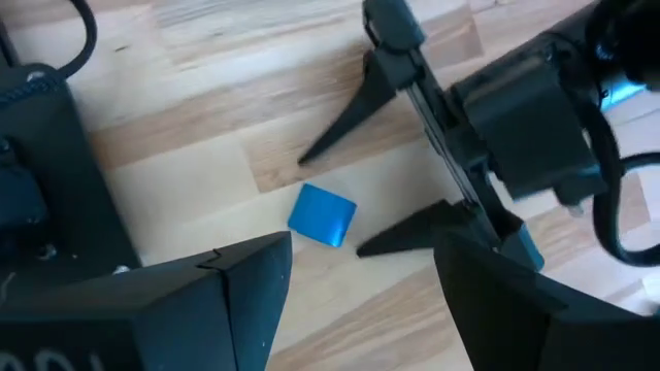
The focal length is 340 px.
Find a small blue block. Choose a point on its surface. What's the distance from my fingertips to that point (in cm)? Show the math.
Where the fingertips would meet: at (364, 247), depth ≈ 11.0 cm
Small blue block: at (322, 214), depth ≈ 21.0 cm
Ahead = object depth − fingertip depth = 21.0 − 11.0 = 10.0 cm
Right of the fingertips ≈ -1.7 cm
Down from the fingertips ≈ -0.3 cm
Total distance = √(ahead² + right² + down²) = √(10.0² + (-1.7)² + (-0.3)²) = 10.1 cm
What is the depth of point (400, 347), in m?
0.24
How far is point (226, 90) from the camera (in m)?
0.21
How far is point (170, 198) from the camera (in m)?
0.20
